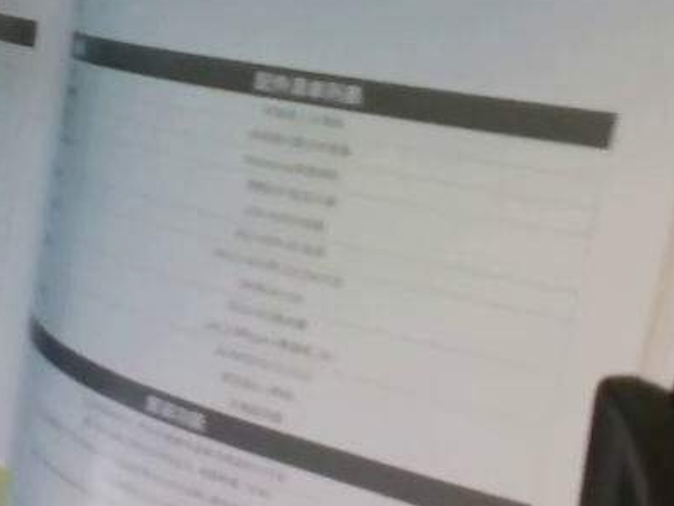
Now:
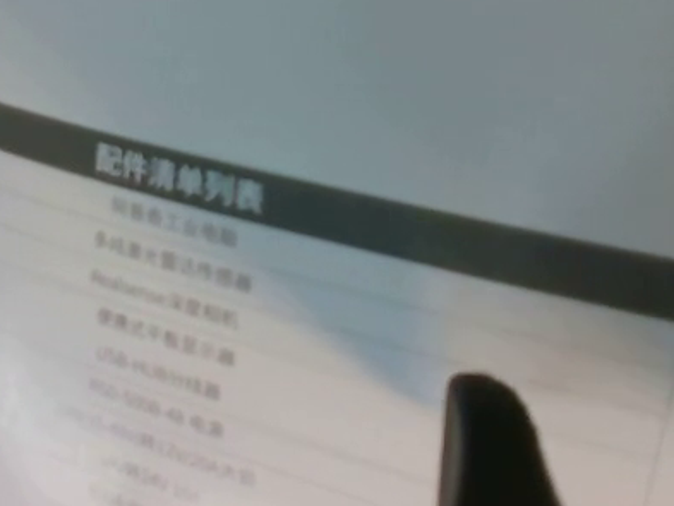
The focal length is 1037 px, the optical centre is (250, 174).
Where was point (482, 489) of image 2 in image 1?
on the gripper
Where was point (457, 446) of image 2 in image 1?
on the gripper
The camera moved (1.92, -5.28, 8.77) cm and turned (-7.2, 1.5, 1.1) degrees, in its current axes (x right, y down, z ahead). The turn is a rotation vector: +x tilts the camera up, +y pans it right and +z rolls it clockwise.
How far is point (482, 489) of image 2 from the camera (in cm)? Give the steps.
Same point in image 1: it moves with the camera, so can't triangulate
Estimated depth ≈ 8.9 cm
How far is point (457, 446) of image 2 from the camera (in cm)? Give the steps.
Same point in image 1: it moves with the camera, so can't triangulate
Estimated depth ≈ 9.8 cm
